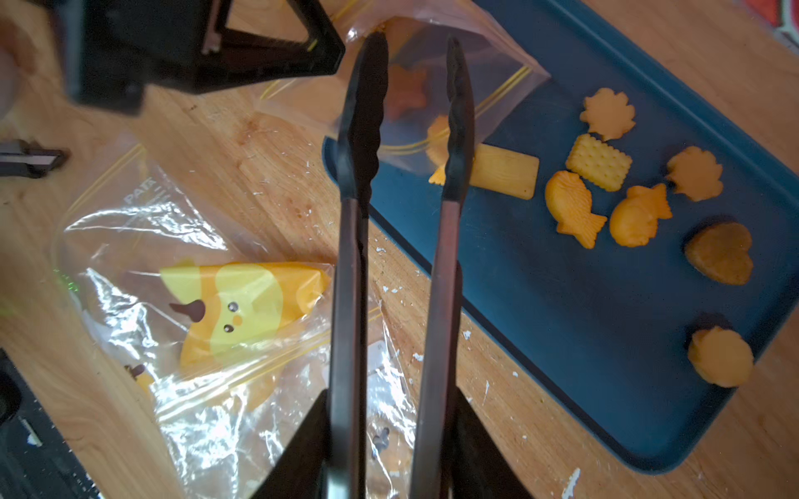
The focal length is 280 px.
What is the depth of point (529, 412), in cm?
23.7
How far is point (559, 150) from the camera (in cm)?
25.2
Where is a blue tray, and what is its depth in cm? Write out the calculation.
Location: (562, 345)
Edge pixels: (493, 339), (692, 89)
Span in the image = √((692 - 493)² + (339 - 89)²) = 320 px
Actual span ≈ 27.2 cm
Depth = focal length · actual span / span in the image = 280 · 27.2 / 320 = 23.8 cm
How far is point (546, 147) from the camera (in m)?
0.252
